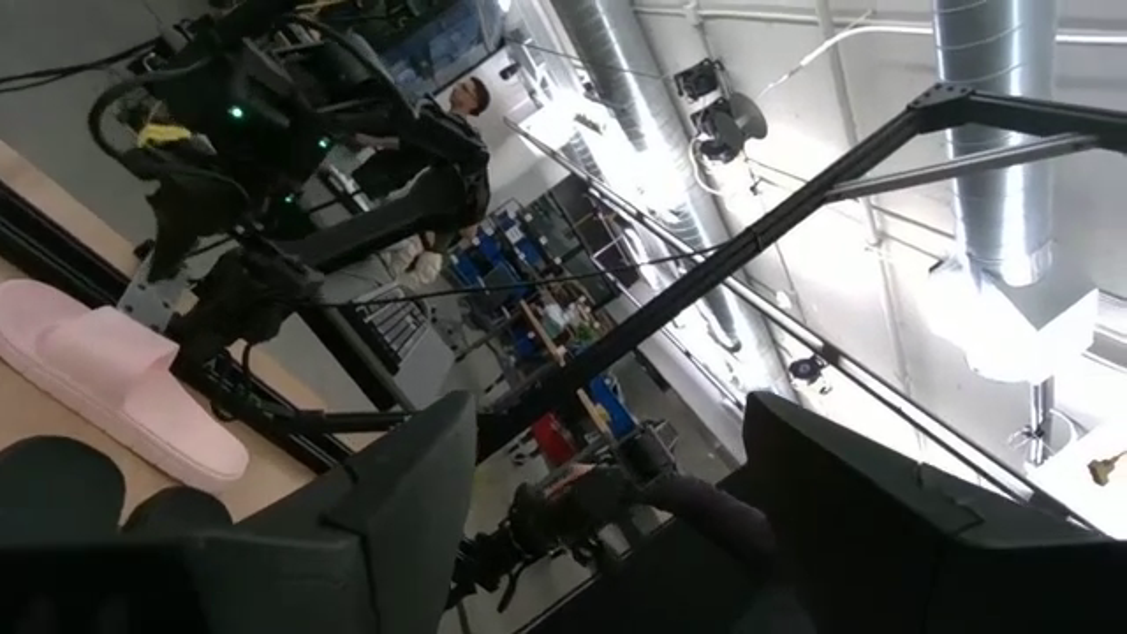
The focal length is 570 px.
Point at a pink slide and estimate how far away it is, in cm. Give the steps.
Pixel: (95, 360)
Edge pixels: (92, 421), (153, 332)
Span in the image = √((153 − 92)² + (421 − 332)²) = 108 px
True span ≈ 9.1 cm
Distance from the camera = focal length × true span ÷ span in the image = 570 × 9.1 ÷ 108 = 48.0 cm
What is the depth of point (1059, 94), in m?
2.031
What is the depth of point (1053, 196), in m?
2.315
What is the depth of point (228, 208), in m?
0.468
